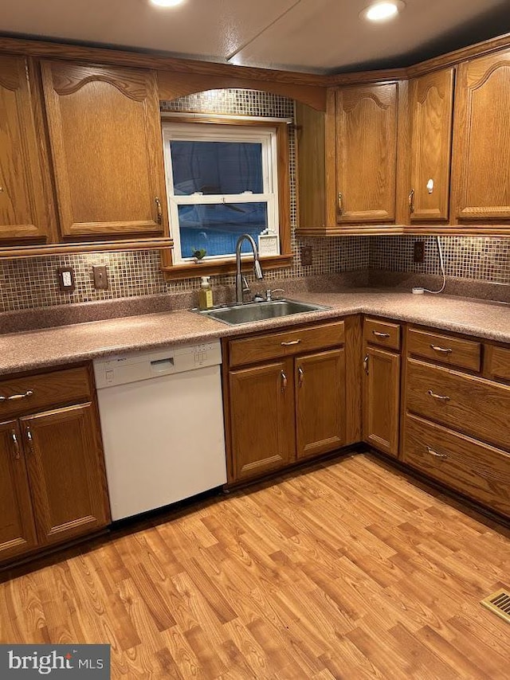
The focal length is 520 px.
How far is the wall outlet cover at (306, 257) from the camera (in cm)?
336.9
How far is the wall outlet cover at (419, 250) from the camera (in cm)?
325.8
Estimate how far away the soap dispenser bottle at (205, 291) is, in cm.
294.5
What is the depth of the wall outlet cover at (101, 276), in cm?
273.0
